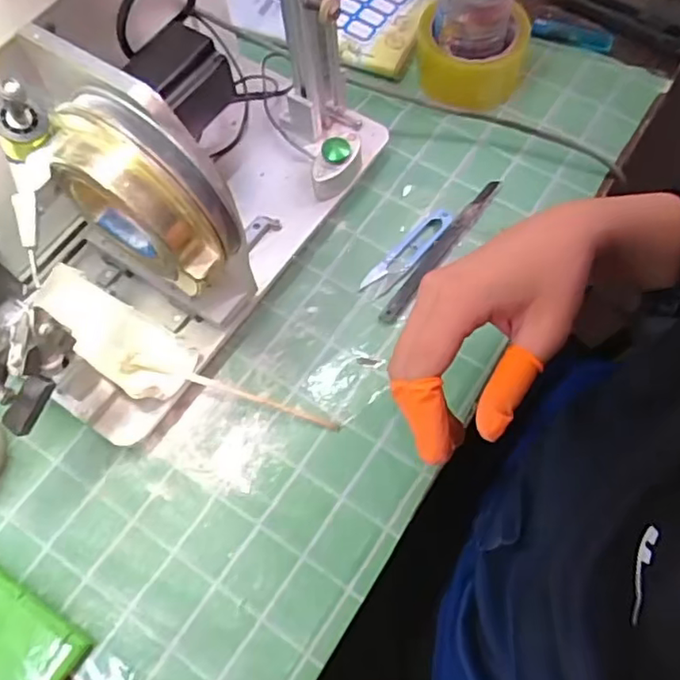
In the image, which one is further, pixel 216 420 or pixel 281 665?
pixel 216 420

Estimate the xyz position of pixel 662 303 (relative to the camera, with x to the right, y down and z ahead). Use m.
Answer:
(0.219, -0.024, 0.410)

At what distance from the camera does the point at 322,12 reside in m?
0.43

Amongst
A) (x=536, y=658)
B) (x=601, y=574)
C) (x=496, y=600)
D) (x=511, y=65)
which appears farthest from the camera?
(x=511, y=65)

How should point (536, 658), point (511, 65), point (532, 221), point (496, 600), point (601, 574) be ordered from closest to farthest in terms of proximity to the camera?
point (601, 574), point (532, 221), point (536, 658), point (496, 600), point (511, 65)

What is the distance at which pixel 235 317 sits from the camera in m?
0.47

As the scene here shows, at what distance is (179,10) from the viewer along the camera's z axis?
1.673 ft

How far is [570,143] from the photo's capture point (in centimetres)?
55.2

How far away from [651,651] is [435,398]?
0.486ft

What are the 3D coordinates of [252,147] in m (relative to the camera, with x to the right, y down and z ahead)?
(-0.075, -0.165, 0.539)

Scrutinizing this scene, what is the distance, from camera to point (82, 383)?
44.1 centimetres

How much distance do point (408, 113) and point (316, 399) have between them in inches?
11.31

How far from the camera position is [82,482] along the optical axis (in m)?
0.45

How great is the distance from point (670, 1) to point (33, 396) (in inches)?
26.77

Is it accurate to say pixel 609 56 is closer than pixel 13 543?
No

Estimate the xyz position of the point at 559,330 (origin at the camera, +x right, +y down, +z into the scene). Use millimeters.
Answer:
(122, -5, 335)

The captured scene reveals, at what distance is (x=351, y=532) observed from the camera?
1.387 ft

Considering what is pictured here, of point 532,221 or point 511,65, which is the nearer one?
point 532,221

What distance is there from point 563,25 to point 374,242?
1.015 feet

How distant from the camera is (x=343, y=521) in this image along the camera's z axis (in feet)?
1.39

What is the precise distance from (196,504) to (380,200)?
0.29 m

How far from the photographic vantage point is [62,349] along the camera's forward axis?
1.209 ft

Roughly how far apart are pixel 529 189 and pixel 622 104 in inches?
5.33
